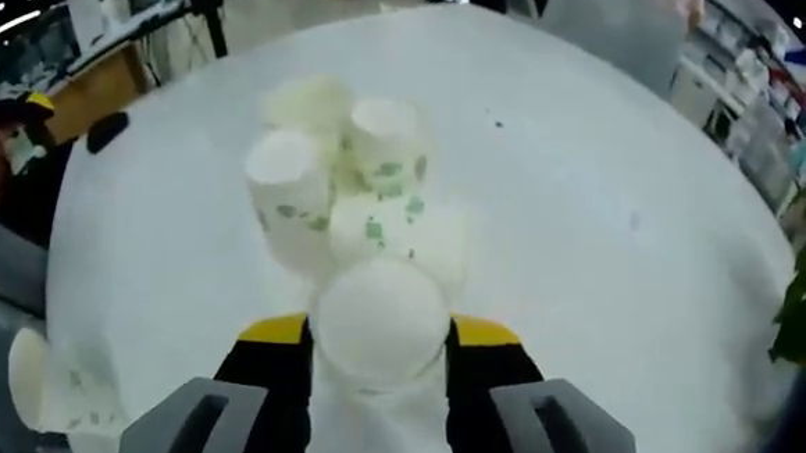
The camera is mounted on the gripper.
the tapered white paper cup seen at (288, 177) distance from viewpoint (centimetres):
16.3
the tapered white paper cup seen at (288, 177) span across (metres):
0.049
